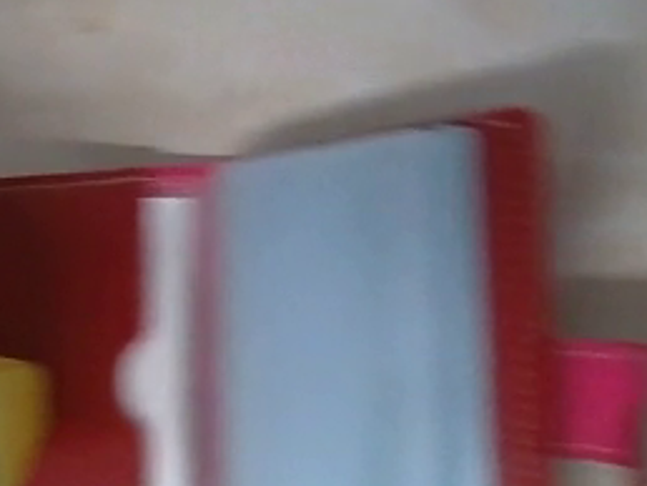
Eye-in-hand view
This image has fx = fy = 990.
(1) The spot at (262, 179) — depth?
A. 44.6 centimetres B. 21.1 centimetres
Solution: B
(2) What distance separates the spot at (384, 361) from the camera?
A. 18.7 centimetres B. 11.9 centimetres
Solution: A
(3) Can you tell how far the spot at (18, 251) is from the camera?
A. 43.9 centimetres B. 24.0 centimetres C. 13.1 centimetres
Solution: B
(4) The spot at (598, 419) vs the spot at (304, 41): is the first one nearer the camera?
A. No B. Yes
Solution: B
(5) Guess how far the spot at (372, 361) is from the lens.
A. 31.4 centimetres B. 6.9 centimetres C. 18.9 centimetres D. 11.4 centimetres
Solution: C
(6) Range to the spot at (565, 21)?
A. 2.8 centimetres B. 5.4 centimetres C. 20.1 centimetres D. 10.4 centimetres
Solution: C
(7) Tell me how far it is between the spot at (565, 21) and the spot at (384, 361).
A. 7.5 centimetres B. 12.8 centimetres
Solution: A
